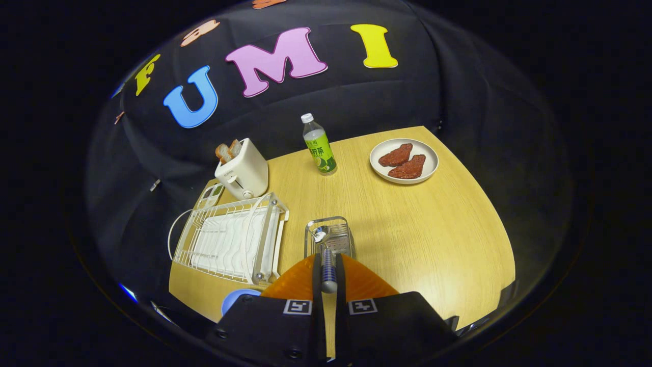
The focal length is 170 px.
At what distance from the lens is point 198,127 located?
573mm

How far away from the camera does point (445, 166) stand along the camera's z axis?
16.51 inches

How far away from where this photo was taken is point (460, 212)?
31.0 cm

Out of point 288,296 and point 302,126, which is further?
point 302,126

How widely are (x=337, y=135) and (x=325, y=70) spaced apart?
35.5 centimetres

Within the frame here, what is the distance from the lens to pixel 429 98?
0.606m

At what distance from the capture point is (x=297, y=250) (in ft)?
1.191

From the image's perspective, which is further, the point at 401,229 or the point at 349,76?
the point at 349,76

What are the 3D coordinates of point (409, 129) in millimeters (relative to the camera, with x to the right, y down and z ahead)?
(341, -301, 618)

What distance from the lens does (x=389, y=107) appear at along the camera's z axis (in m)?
0.650

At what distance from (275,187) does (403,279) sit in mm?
501

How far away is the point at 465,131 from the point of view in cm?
57.5

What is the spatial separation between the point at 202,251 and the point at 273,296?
0.577 m

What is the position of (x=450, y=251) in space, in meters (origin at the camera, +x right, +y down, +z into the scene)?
(0.249, 0.146, 0.260)

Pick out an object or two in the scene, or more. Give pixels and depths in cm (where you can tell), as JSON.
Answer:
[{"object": "green-labelled bottle", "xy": [319, 145], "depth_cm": 44.5}, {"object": "blue plate", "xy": [231, 301]}, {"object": "white wire dish rack", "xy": [229, 239]}, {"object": "cream toaster", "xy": [243, 171], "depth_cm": 46.0}, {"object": "small wire basket", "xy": [338, 239]}, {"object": "metal spoon", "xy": [328, 272], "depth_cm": 11.0}]

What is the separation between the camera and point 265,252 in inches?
14.25

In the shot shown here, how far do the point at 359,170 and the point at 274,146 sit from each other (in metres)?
0.465

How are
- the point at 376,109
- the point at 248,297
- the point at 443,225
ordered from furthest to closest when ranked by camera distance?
the point at 376,109, the point at 443,225, the point at 248,297
